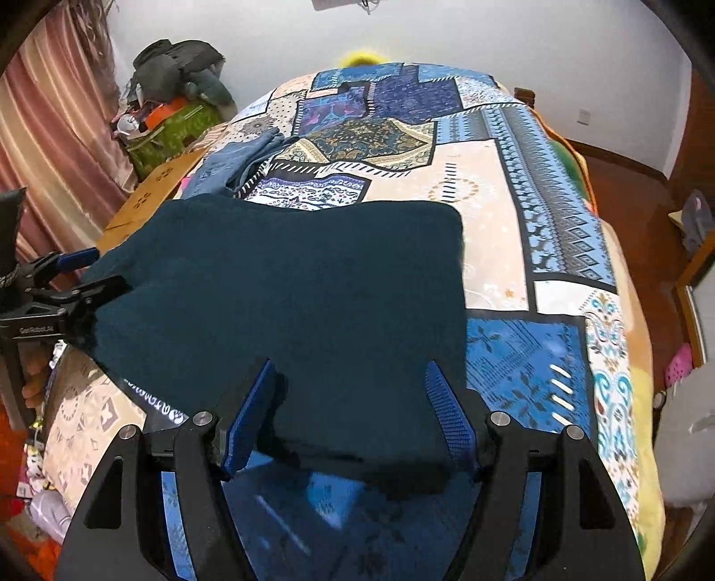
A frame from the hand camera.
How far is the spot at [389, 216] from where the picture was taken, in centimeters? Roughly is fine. 19
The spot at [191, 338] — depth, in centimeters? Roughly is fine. 14
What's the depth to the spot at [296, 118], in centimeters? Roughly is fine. 60
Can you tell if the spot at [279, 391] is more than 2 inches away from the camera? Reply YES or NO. YES
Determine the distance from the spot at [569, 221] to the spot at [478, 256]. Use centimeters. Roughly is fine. 10
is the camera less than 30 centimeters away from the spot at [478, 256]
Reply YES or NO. YES
